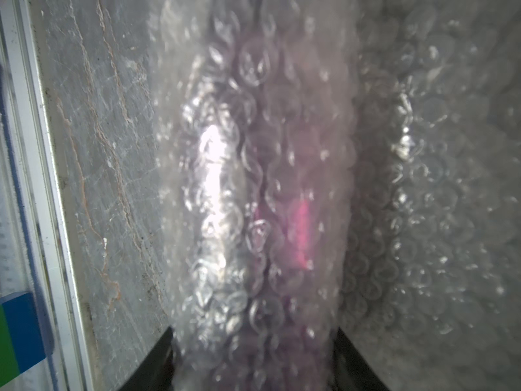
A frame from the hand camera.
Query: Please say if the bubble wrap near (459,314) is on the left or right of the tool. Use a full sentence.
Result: Measured against the claw, the bubble wrap near (459,314) lies right.
